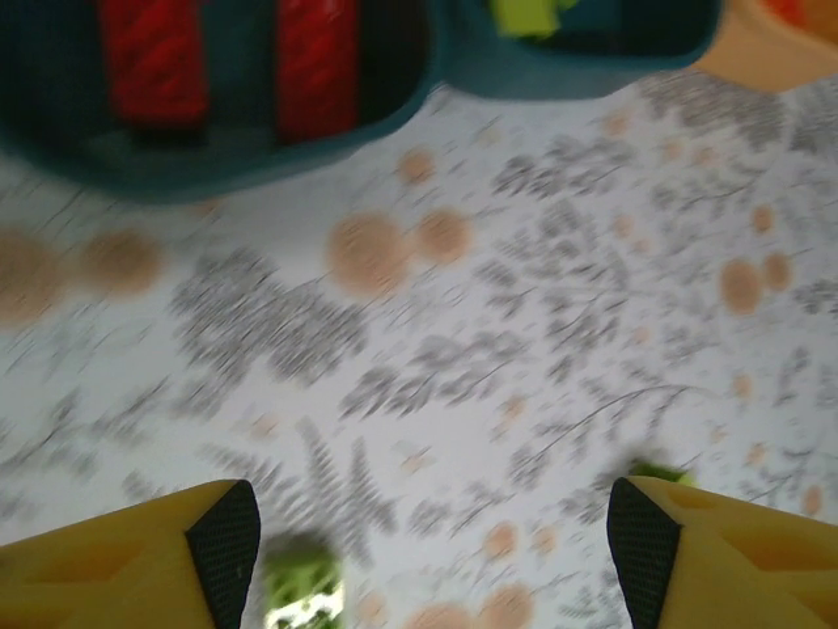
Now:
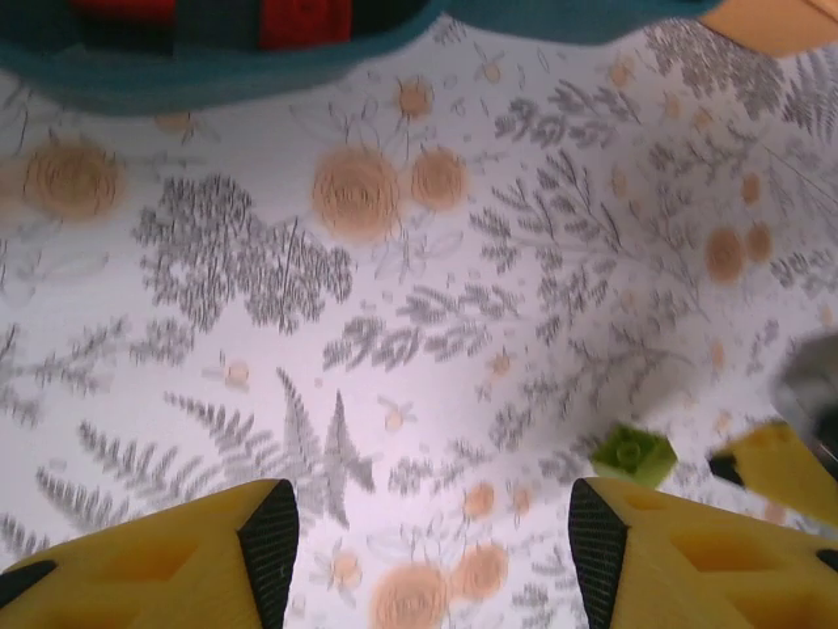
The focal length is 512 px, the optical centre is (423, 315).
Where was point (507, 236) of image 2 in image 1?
[512, 283]
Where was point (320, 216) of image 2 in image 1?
[334, 278]
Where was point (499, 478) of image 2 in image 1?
[520, 518]
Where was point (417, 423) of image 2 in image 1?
[434, 466]
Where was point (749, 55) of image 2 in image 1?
[749, 93]
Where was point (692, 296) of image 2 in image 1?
[708, 329]
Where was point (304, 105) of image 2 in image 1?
[316, 181]
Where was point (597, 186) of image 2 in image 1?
[600, 230]
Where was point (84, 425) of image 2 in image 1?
[130, 476]
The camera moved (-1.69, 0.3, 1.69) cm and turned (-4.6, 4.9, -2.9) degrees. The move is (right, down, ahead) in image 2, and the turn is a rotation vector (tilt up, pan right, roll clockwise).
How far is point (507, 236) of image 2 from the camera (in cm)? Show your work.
Same point in image 1: (512, 283)
Lens distortion: small
Corrected for the turn = (512, 283) rotated by (4.6, -4.9, 2.9) degrees = (470, 245)
Disparity in x = 470 − 507 = -37 px
Pixels from centre = 470 − 423 = 47 px
Depth = (focal length × move right − pixels from centre × move ahead) / disparity = (512 × (-1.69) − 47 × 1.69) / (-37) = (-865.28 − 79.43) / (-37) = -944.71 / (-37) = 25.5 cm
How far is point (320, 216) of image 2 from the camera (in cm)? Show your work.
Same point in image 1: (334, 278)
Lens distortion: small
Corrected for the turn = (334, 278) rotated by (4.6, -4.9, 2.9) degrees = (290, 230)
Disparity in x = 290 − 320 = -30 px
Pixels from centre = 290 − 423 = -133 px
Depth = (focal length × move right − pixels from centre × move ahead) / disparity = (512 × (-1.69) − (-133) × 1.69) / (-30) = (-865.28 − (-224.77)) / (-30) = -640.51 / (-30) = 21.4 cm
